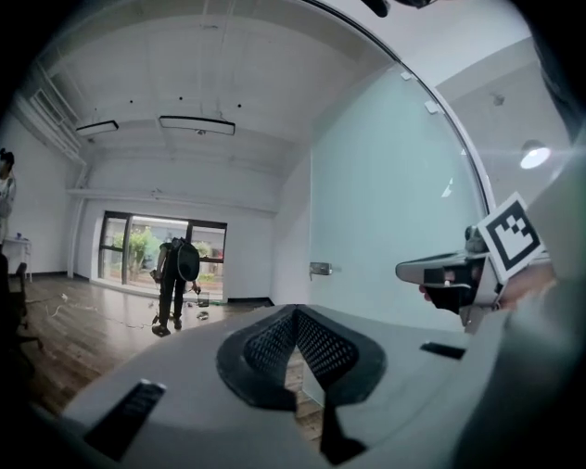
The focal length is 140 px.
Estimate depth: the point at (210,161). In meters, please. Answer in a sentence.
Relative to the camera, the point at (210,161) sits at a depth of 2.8 metres.
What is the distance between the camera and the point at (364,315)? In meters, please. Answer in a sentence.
The depth of the point at (364,315) is 0.6 metres.
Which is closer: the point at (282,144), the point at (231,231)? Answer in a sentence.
For the point at (282,144) versus the point at (231,231), closer to the camera is the point at (282,144).
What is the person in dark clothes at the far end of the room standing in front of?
A large window
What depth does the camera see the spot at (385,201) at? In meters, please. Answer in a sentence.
The spot at (385,201) appears at a camera distance of 0.6 metres.
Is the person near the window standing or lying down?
The person is standing.
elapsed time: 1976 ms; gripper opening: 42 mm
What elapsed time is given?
1976 ms
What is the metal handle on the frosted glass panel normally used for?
Opening and closing the door
